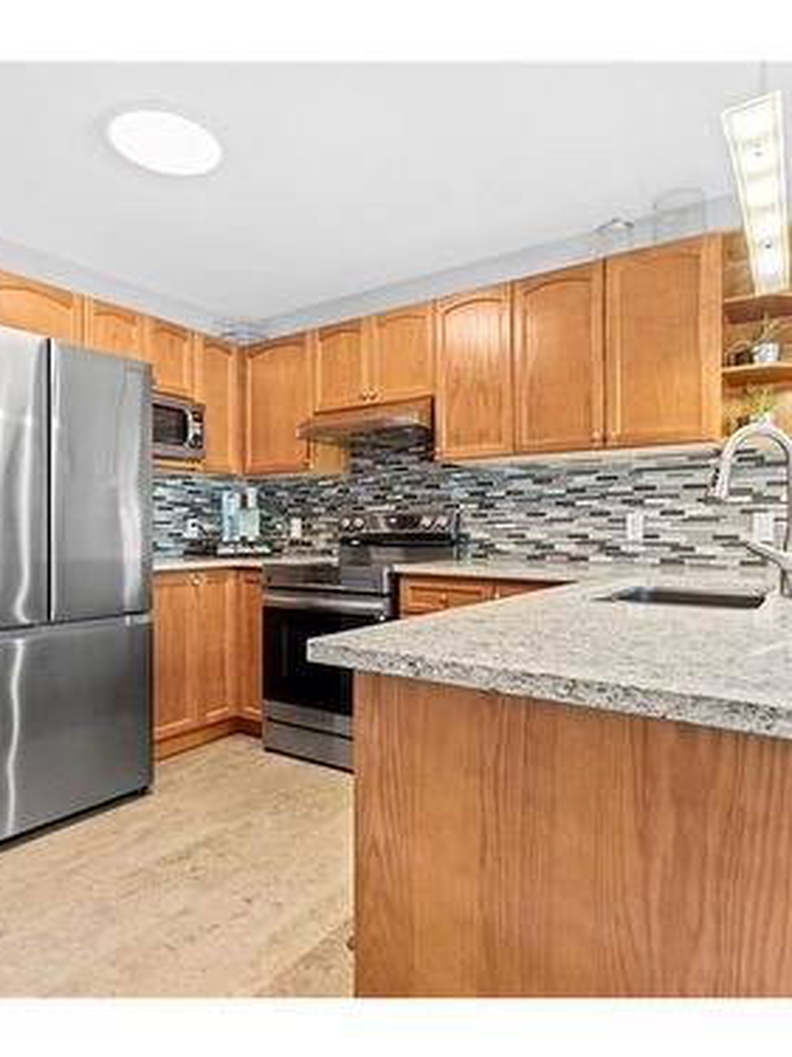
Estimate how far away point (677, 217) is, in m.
2.574
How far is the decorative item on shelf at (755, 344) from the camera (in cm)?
248.4
